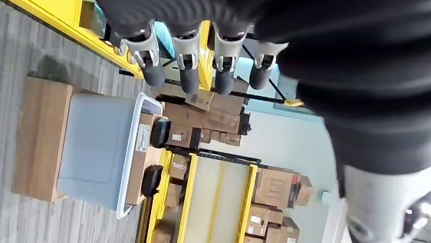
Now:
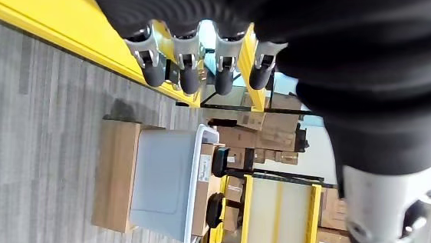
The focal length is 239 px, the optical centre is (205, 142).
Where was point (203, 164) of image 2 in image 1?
[141, 134]
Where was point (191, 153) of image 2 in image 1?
[129, 121]
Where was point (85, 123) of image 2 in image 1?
[5, 78]
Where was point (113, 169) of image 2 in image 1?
[39, 133]
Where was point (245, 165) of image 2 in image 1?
[191, 144]
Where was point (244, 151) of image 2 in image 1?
[191, 130]
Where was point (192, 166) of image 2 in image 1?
[129, 135]
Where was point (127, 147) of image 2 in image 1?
[57, 109]
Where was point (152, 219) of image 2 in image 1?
[83, 187]
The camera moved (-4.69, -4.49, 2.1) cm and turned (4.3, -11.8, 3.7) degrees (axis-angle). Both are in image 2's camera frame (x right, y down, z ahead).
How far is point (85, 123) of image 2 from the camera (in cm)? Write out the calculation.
In image 1: (5, 78)
Lens distortion: small
Without the rotation = (5, 78) rotated by (-4.3, 11.8, -3.7) degrees = (77, 114)
Parallax in y = 114 - 123 = -9 px, too small to triangulate
Depth by eye ≈ 104.7 cm
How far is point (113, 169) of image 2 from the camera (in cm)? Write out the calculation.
In image 1: (39, 133)
Lens distortion: small
Without the rotation = (39, 133) rotated by (-4.3, 11.8, -3.7) degrees = (104, 159)
Parallax in y = 159 - 169 = -10 px
Pixels from centre = 159 - 142 = 17 px
Depth = (focal length * move down - pixels from centre * move ahead) / parallax = (239 * (-4.49) - 17 * 2.1) / (-10) = (-1073.11 - 35.7) / (-10) = -1108.81 / (-10) = 110.9 cm
